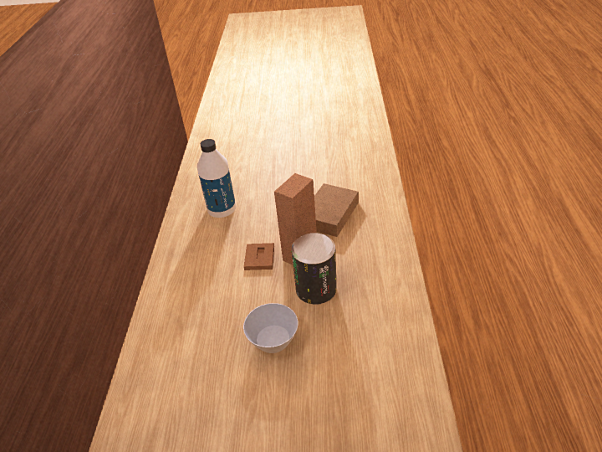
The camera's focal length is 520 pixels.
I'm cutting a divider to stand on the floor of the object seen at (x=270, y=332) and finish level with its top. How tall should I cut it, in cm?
3.8 centimetres
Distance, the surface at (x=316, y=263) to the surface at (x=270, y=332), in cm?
14.4 centimetres
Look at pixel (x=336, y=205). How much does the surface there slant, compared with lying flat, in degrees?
0 deg
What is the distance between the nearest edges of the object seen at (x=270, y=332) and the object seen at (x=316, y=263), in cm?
4.8 centimetres
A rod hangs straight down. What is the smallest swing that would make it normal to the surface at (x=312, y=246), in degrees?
0 deg
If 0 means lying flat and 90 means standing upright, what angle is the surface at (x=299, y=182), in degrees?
0 deg
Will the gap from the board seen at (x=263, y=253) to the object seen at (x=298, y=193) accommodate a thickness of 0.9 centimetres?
yes
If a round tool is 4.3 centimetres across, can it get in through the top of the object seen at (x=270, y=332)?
yes
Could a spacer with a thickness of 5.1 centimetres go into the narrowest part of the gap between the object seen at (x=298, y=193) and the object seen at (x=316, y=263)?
no
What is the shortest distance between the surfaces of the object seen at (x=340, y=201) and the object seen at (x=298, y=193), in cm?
3.9 centimetres
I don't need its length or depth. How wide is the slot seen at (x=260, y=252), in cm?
1.4 centimetres
